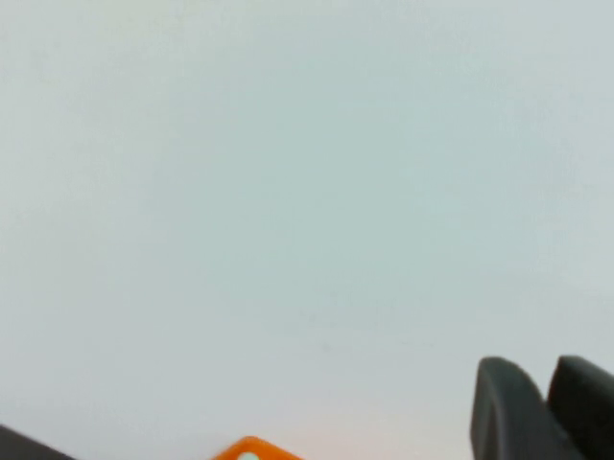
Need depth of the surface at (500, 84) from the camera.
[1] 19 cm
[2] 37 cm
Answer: 2
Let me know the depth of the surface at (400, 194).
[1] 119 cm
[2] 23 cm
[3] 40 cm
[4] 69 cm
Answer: 3
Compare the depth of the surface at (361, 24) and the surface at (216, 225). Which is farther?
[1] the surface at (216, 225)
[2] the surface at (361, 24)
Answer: 1
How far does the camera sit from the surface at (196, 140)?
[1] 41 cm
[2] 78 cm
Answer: 1
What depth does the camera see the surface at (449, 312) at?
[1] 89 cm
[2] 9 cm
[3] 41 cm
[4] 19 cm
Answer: 3
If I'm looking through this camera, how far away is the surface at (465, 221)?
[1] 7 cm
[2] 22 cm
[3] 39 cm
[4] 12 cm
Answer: 3
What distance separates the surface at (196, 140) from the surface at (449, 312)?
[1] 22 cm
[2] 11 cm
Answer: 1
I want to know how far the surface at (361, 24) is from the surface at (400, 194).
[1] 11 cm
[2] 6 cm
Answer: 1
